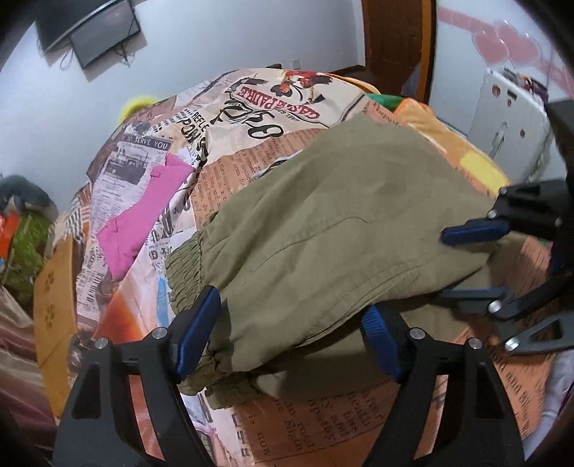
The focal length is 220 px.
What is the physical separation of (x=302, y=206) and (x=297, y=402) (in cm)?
15.0

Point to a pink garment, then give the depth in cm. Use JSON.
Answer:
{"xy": [144, 216], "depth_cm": 34.9}

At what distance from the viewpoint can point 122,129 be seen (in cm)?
49.5

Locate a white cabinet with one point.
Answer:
(509,119)

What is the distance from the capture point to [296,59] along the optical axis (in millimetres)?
1420

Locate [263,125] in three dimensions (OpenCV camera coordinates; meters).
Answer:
(-0.045, -0.194, 0.369)

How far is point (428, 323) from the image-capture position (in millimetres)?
117

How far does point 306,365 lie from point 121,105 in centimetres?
154.4

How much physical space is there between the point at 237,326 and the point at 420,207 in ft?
0.57

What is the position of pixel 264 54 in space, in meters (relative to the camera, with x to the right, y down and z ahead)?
(-0.177, -1.320, 1.244)

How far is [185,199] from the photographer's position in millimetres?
315

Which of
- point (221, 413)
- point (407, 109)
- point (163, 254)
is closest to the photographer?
point (221, 413)

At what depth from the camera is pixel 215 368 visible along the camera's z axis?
0.347 ft

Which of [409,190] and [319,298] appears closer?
[319,298]

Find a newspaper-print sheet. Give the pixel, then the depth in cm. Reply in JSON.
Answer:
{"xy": [251, 155], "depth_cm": 33.9}

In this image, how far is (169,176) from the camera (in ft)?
1.21

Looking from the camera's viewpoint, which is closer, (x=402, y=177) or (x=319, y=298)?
(x=319, y=298)

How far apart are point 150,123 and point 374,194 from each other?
2.083ft

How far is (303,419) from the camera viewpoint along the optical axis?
0.358 ft

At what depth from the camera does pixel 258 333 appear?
0.11 metres
